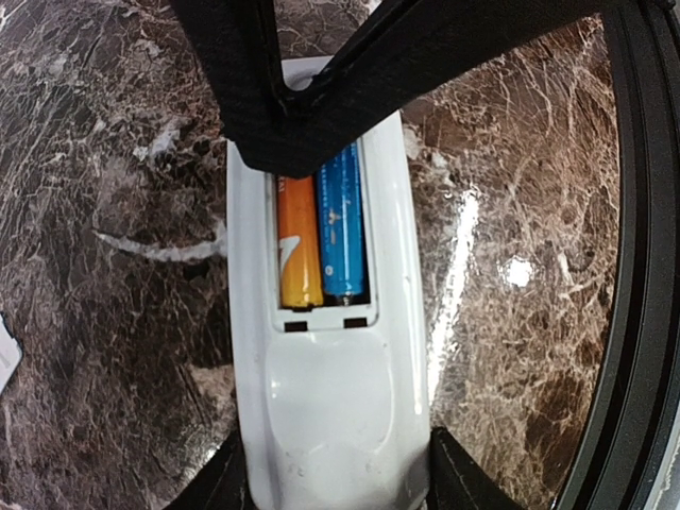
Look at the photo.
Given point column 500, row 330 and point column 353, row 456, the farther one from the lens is point column 500, row 330.
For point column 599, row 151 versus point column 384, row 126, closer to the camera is point column 384, row 126.
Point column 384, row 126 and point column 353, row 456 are 8.3 centimeters apart.
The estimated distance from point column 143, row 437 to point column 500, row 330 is 11.7 centimeters.
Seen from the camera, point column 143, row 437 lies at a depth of 9.5 centimeters.
